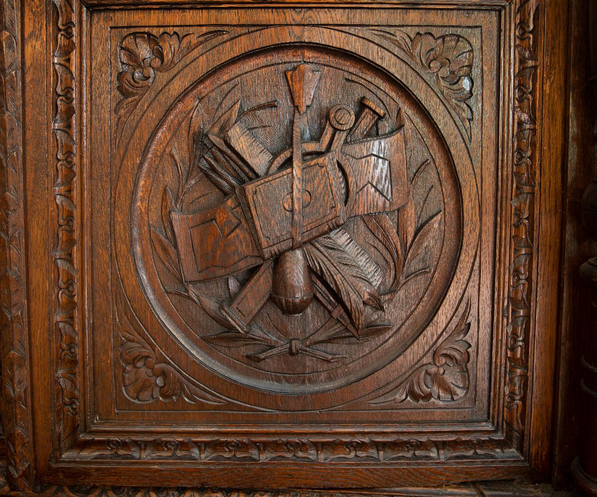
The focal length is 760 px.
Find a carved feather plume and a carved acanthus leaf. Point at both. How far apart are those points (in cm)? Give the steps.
Carved feather plume: at (343, 277), depth ≈ 71.8 cm
Carved acanthus leaf: at (150, 368), depth ≈ 73.7 cm
Gap in the image plane ≈ 20.4 cm
Depth gap = 73.7 - 71.8 = 1.9 cm
Total distance = √(gap in the image plane² + depth gap²) = √(20.4² + 1.9²) = 20.5 cm
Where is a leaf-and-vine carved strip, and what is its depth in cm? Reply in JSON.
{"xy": [298, 450], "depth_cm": 72.8}
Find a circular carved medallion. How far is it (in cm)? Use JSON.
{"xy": [295, 221], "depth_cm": 70.8}
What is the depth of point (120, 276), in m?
0.731
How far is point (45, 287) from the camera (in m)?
0.719
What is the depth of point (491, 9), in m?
0.706
